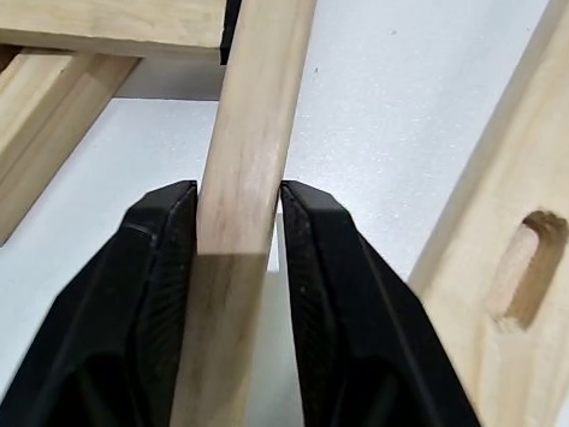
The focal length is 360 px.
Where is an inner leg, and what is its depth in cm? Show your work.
Location: (267, 34)
Edges: (212, 133), (288, 147)
Size in the image = sqrt((288 - 212)^2 + (147 - 133)^2) = 77 px
True size ≈ 2.0 cm
Depth = focal length * true size / size in the image = 360 * 2.0 / 77 = 9.4 cm
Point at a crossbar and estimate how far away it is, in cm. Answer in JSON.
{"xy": [40, 3], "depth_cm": 11.3}
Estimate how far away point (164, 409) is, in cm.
6.9
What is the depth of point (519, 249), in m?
0.098
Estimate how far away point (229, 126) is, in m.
0.096
